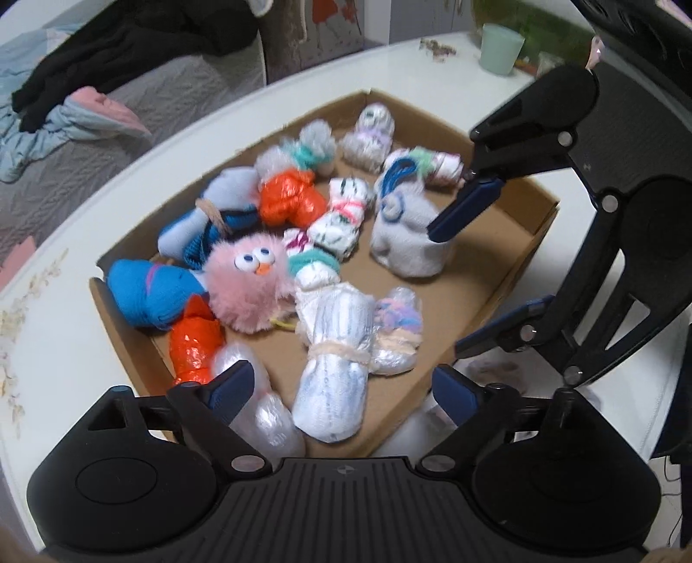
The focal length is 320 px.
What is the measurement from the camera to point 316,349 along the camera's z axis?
175mm

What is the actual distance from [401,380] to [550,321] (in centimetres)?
11.7

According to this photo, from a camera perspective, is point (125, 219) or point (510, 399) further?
point (125, 219)

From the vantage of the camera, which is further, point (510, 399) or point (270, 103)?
point (270, 103)

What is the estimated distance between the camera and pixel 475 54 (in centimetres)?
46.1

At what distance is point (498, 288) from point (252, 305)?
0.591ft

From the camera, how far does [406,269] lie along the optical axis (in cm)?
22.3

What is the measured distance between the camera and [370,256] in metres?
0.247

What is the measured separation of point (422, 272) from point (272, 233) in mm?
124

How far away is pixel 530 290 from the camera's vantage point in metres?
0.240

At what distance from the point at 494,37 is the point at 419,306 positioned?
1.598ft

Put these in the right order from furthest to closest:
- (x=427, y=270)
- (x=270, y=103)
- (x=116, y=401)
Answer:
(x=270, y=103) → (x=427, y=270) → (x=116, y=401)

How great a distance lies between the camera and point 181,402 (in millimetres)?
90

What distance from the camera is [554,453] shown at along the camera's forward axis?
55mm

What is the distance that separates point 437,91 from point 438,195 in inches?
8.81

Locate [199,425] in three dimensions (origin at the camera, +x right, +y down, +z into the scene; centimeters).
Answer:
(-4.1, 3.7, 7.9)

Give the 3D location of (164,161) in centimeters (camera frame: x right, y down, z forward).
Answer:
(-21.5, -15.8, 31.9)

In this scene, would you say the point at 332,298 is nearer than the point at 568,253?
Yes

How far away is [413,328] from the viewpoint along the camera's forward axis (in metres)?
0.198

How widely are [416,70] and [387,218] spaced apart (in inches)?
14.11

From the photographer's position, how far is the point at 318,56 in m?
1.213

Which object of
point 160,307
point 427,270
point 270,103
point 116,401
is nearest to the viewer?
point 116,401

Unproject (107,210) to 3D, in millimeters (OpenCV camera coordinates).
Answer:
(-275, -97, 289)
